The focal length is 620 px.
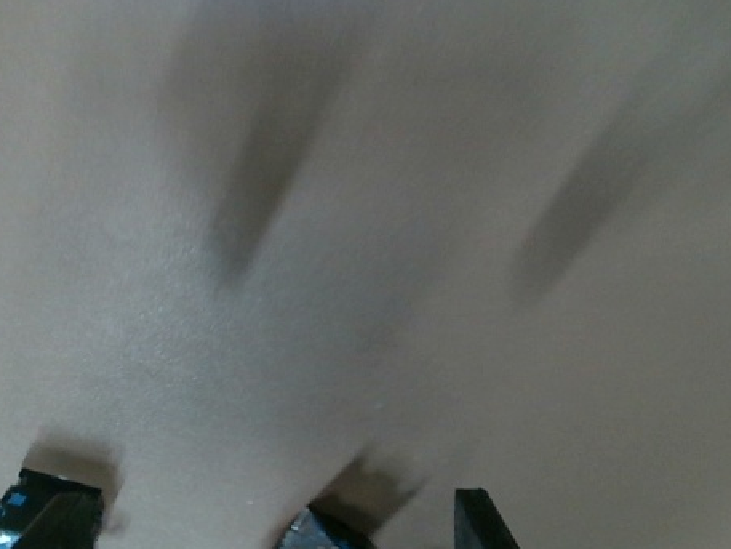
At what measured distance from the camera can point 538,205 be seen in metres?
0.18

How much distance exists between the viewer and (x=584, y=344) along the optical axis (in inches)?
7.91

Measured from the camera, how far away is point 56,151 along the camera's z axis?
17.0 centimetres

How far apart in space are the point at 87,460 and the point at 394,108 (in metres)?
0.17

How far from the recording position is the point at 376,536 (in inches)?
9.65

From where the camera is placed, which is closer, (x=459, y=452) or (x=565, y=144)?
(x=565, y=144)

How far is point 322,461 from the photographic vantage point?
0.23 metres

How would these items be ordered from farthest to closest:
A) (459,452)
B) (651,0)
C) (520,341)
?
1. (459,452)
2. (520,341)
3. (651,0)

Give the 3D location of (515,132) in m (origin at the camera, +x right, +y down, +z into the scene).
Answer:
(0.040, -0.038, 0.169)

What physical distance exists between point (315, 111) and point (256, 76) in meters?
0.02

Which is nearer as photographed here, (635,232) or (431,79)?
(431,79)

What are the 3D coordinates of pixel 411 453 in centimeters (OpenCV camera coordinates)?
(1.6, 6.4, 22.3)

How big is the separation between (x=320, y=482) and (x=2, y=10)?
0.602 ft

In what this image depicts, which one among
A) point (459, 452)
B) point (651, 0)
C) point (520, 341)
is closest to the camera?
point (651, 0)

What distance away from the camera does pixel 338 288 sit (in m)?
0.19

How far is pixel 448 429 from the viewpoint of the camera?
21.8 cm

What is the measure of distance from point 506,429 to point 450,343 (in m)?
0.04

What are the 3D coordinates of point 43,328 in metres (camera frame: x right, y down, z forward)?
(-0.108, 0.018, 0.198)

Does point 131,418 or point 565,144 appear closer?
point 565,144

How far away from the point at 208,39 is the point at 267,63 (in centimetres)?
1.6

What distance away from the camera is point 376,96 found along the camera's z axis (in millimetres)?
164

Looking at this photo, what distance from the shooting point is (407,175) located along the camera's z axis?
6.85 inches

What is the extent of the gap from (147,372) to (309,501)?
0.266 feet
